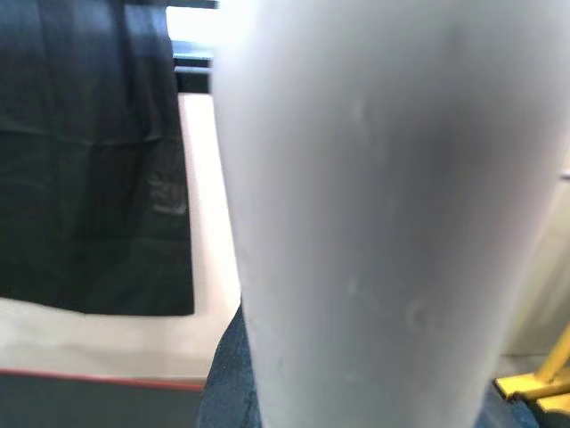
Does the gap between the lens and the point at column 207, row 160 exceed 30 in?
no
Figure out whether the pale handle at column 356, row 215 or the point at column 161, row 73 is nearer the camera. Use a full sentence.
Of the pale handle at column 356, row 215 and the point at column 161, row 73, the one nearer the lens is the pale handle at column 356, row 215.
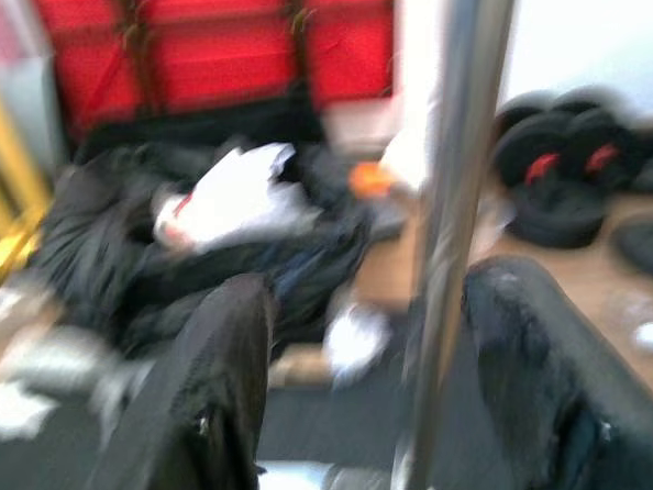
Does the gap between the lens and the point at column 152, row 376 exceed 1.3 in?
yes
Figure out whether the point at column 186, row 402 or the point at column 577, row 222 is nearer the camera. Use a full sentence.
Of the point at column 186, row 402 and the point at column 577, row 222, the one nearer the lens is the point at column 186, row 402.
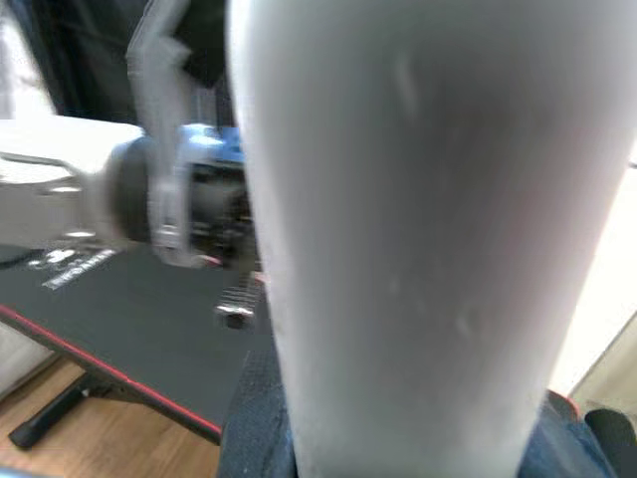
Does the gap between the lens and the handle at column 418, row 240 exceed 1 in?
yes
Figure out whether the point at column 118, row 129 or the point at column 418, row 312 is nearer the camera. Use a full sentence.
Of the point at column 118, row 129 and the point at column 418, row 312, the one nearer the lens is the point at column 418, row 312.
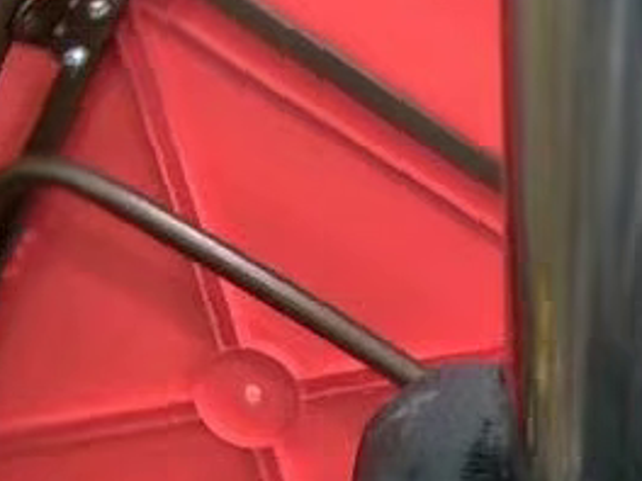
Does the gap between the lens and the point at column 193, row 142 exceed 10 in?
yes
Figure out whether the point at column 1, row 406 or the point at column 606, row 455 is nearer the camera. Use a full sentence.
Of the point at column 1, row 406 and the point at column 606, row 455, the one nearer the lens is the point at column 606, row 455.
